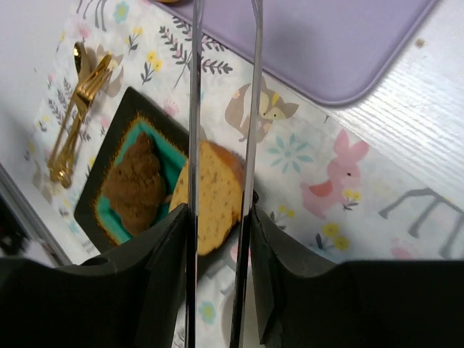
> Which half of the photo would a careless crop have to discard to lose the part of the lilac plastic tray at 329,48, left or right?
right
> If this photo were mirrored left to right, would the part of the lilac plastic tray at 329,48 end up on the right half?
no
